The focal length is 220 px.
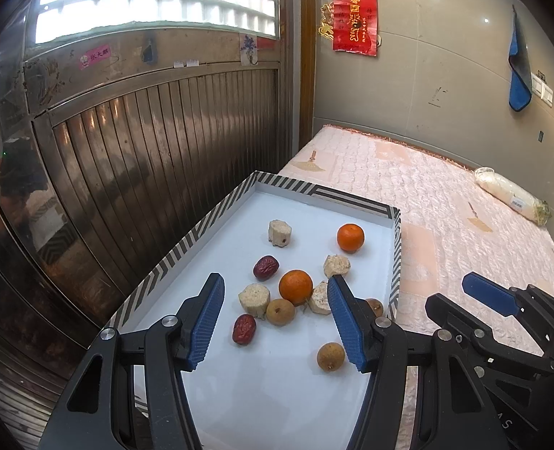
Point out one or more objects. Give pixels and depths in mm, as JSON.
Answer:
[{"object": "red date", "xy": [244, 329], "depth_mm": 175}, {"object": "striped tray", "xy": [219, 210], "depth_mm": 277}, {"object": "bed", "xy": [439, 206], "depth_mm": 348}, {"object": "longan", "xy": [280, 312], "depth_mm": 182}]

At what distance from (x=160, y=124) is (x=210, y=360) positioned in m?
0.32

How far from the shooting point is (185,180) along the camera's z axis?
0.38 metres

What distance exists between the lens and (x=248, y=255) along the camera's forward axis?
0.845ft

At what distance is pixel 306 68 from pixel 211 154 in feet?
1.68

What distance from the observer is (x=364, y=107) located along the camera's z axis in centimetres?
70.4

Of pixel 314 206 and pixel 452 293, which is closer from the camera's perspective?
pixel 452 293

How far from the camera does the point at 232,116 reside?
17.59 inches

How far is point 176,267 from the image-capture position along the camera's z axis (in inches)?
8.82

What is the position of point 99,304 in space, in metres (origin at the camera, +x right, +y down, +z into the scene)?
(-0.268, 0.120, 0.239)

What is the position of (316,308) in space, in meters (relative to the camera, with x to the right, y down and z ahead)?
(0.037, 0.077, 0.193)

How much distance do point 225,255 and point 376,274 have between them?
179 mm

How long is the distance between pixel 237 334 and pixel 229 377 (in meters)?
0.04

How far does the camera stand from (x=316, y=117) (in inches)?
31.90

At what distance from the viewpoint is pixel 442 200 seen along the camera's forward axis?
1.192 ft

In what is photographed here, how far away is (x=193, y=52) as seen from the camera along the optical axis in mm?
265

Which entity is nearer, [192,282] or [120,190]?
[192,282]

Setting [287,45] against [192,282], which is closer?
[192,282]
